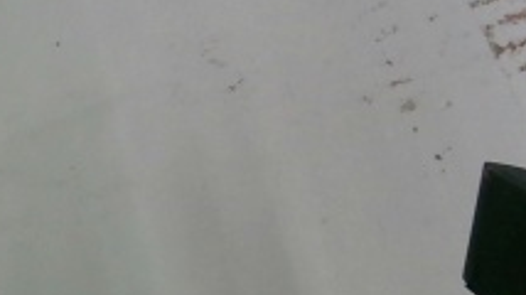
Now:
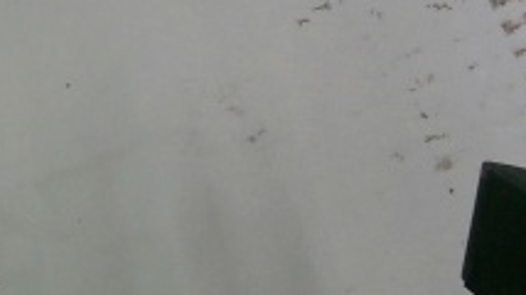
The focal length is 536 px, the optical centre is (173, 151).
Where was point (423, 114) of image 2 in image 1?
[389, 61]
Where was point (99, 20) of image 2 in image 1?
out of view
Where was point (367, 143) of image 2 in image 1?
[338, 89]
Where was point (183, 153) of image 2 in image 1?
[167, 103]
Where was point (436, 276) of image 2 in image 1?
[402, 206]
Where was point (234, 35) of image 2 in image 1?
out of view
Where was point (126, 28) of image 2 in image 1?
out of view
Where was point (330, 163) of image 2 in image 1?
[304, 108]
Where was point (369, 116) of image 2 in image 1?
[340, 65]
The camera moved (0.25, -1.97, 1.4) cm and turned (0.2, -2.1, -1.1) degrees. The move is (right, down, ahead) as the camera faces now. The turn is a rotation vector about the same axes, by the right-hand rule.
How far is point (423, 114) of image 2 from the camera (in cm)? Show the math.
Match in image 1: (389, 61)
Lens distortion: small
Without the rotation = (389, 61) rotated by (-0.2, 2.1, 1.1) degrees = (414, 66)
Shift in y = 66 − 114 = -48 px
Pixels from centre = 66 − 151 = -85 px
Depth = (focal length × move down − pixels from centre × move ahead) ÷ shift = (536 × (-1.97) − (-85) × 1.4) ÷ (-48) = (-1055.92 − (-119)) ÷ (-48) = -936.92 ÷ (-48) = 19.5 cm
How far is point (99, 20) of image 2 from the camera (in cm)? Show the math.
Match in image 1: out of view, so can't triangulate
Estimated depth ≈ 23.0 cm
